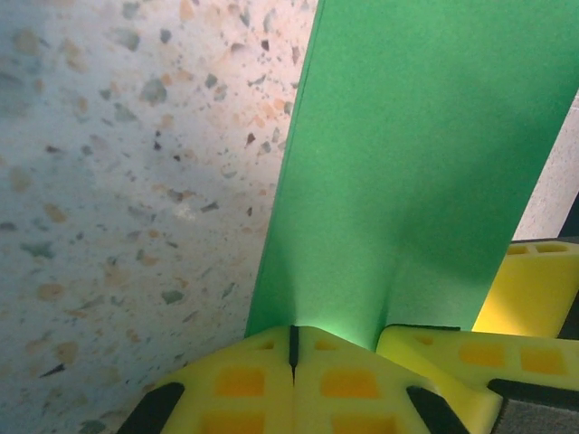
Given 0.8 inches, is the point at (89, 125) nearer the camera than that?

Nope.

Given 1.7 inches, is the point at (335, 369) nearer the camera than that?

Nope.

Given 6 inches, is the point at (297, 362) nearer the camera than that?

Yep.

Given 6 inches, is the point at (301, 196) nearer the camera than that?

Yep.

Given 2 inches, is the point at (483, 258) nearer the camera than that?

Nope.

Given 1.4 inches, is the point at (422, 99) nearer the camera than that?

Nope.

